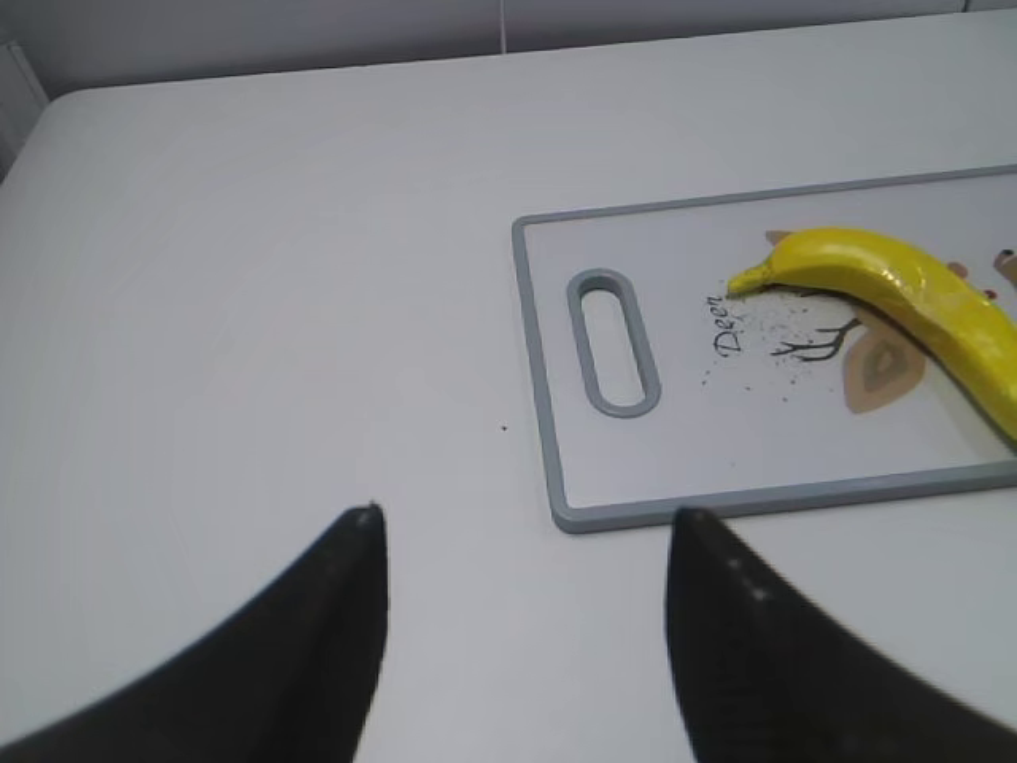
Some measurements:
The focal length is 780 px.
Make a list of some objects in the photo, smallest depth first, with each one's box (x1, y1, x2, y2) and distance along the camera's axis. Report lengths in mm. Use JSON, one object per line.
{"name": "yellow banana", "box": [728, 227, 1017, 440], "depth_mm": 397}
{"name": "white cutting board", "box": [515, 170, 1017, 531], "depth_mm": 408}

